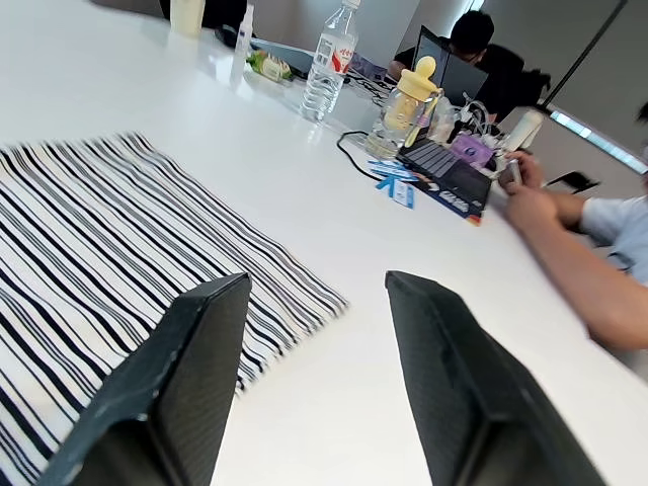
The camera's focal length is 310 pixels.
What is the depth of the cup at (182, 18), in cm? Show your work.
Real size ~ 7.1 cm
Edge pixels: (170, 18), (201, 18)
Size in the image = 201 - 170 = 31 px
Distance from the camera = focal length * real size / size in the image = 310 * 7.1 / 31 = 71.0 cm
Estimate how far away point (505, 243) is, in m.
0.498
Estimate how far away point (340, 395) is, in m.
0.211
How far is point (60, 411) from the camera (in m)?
0.148
